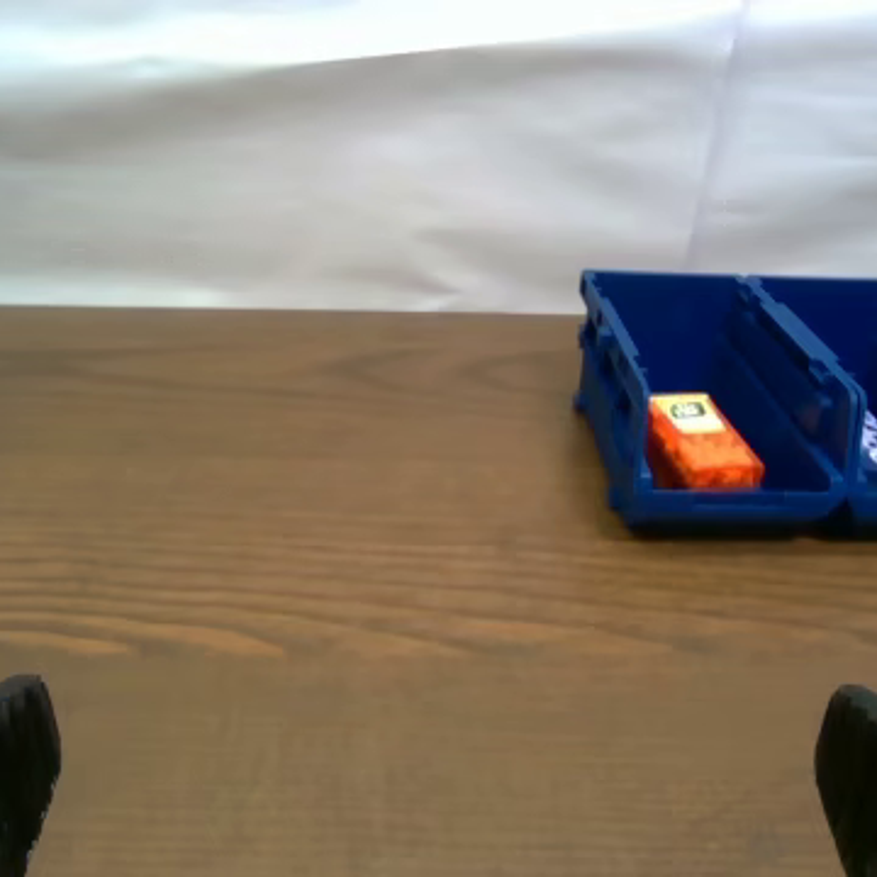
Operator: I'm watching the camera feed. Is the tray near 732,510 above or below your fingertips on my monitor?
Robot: Above
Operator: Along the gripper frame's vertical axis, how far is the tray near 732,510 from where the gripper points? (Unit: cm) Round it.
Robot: Down 12 cm
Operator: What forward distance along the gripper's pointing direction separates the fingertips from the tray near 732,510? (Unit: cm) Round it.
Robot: 25 cm
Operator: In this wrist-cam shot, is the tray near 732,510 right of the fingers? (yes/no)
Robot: Yes
